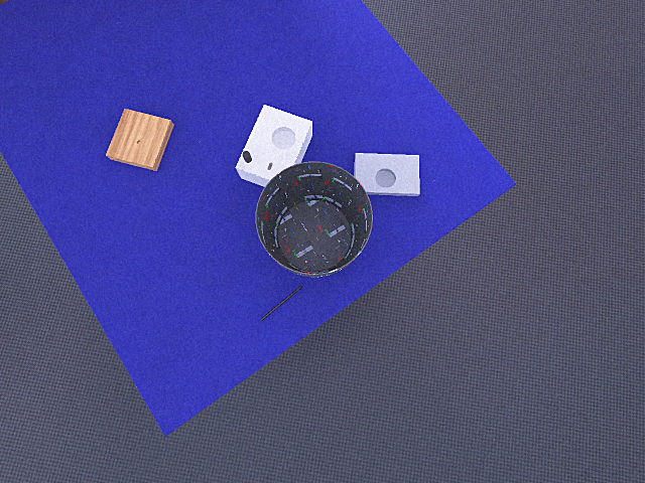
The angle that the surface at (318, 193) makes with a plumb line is 17°.
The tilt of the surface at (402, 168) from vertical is 90°.
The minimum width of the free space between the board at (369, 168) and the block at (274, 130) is 3 inches.
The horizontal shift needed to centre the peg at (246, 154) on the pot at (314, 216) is 6 inches.
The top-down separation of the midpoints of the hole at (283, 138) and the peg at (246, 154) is 3 inches.
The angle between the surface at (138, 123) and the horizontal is 0°.
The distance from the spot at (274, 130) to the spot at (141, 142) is 9 inches.
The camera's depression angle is 78°.
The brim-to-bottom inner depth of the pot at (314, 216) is 5 inches.
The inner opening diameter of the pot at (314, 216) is 6 inches.
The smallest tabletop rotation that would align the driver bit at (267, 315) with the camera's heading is 46°.
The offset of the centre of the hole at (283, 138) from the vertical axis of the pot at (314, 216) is 6 inches.
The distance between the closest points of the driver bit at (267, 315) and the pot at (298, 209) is 1 inch.
